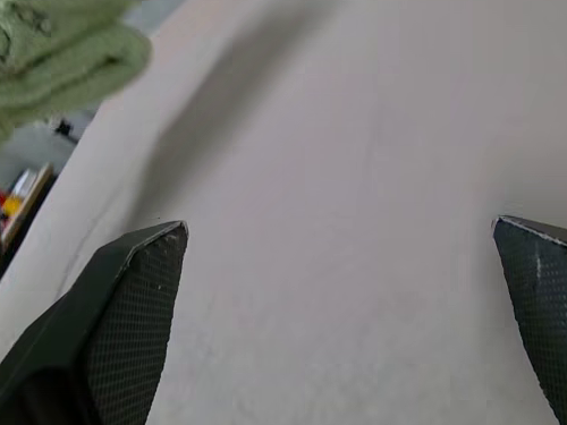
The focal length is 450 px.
Between the surface at 72,83 and the surface at 397,411, which is at greater depth?
[1] the surface at 72,83 [2] the surface at 397,411
[1] the surface at 72,83

Between the surface at 392,385 and the surface at 243,393, which is nearer the lens?
[1] the surface at 243,393 [2] the surface at 392,385
[2] the surface at 392,385

Next: the surface at 316,314 or the surface at 263,292, which is closer to the camera?
[1] the surface at 316,314 [2] the surface at 263,292
[1] the surface at 316,314

If I'm looking through this camera, how far away is the surface at 79,50?
[1] 2607 millimetres [2] 1222 millimetres [3] 573 millimetres [4] 268 millimetres
[4] 268 millimetres

